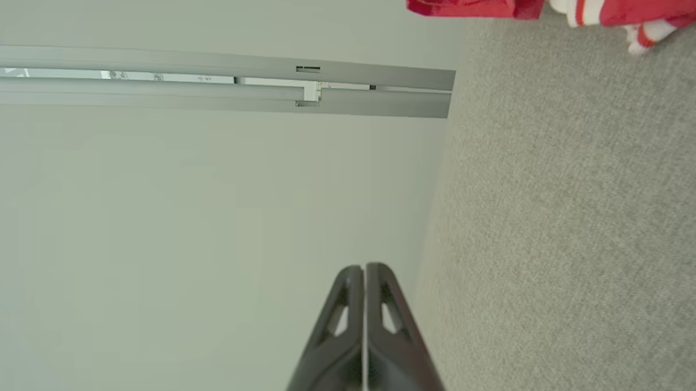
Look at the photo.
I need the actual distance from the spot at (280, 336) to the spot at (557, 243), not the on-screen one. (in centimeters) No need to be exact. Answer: 75cm.
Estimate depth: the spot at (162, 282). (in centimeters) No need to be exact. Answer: 77cm.
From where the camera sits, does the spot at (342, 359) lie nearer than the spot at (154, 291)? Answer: Yes.
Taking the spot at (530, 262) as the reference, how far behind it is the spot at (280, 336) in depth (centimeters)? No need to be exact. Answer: 64cm.
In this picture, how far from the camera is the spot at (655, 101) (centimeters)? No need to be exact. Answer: 16cm.
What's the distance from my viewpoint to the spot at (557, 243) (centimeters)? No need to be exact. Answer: 21cm.
